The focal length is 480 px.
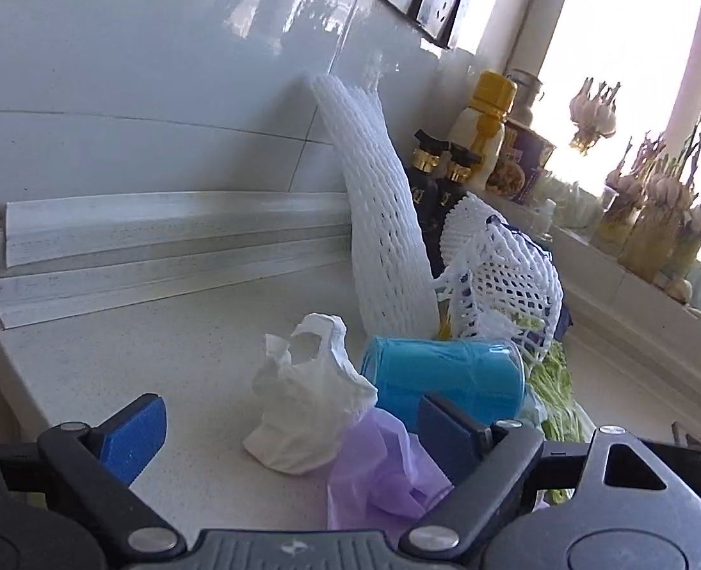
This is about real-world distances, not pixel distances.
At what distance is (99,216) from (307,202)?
0.222m

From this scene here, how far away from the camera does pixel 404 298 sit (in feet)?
1.163

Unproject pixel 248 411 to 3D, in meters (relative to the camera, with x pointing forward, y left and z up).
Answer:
(0.218, 0.048, -0.061)

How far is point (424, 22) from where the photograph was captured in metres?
0.460

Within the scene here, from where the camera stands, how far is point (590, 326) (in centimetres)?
59.3

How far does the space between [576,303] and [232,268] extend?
1.556 feet

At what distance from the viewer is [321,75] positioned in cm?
39.0

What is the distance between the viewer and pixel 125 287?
0.880ft

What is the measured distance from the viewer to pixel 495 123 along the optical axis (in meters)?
0.560

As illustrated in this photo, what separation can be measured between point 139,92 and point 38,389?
0.637 ft

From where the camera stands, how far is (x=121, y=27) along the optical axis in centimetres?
22.7

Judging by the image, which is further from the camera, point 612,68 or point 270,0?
point 612,68

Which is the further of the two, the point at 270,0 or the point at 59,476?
the point at 270,0

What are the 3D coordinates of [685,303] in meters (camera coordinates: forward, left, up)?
(0.543, -0.477, -0.025)

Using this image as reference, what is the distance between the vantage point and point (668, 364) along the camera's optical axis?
535mm

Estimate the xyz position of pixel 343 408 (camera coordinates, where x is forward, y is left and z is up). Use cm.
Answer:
(18.4, 0.2, -4.9)

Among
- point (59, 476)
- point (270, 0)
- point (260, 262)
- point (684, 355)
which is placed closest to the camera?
point (59, 476)

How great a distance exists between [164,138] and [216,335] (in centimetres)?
14.4

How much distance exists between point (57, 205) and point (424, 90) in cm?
44.5

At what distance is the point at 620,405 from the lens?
0.404 metres

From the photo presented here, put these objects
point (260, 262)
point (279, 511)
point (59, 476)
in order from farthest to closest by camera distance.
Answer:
1. point (260, 262)
2. point (279, 511)
3. point (59, 476)

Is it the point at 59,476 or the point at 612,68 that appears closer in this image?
the point at 59,476

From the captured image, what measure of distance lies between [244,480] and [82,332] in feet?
0.393
